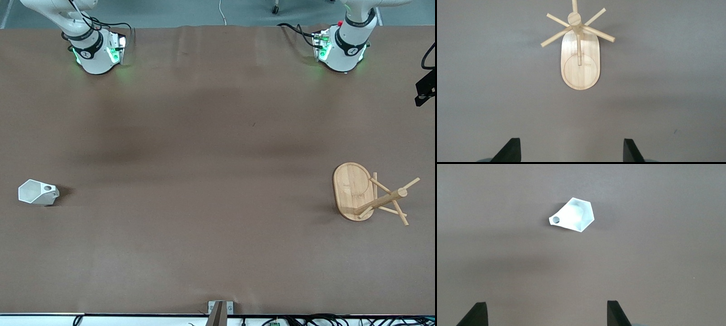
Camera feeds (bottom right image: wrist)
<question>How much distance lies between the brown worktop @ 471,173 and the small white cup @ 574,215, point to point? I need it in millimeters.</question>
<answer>318</answer>
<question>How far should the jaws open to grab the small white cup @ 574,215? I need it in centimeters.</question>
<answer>9.5</answer>
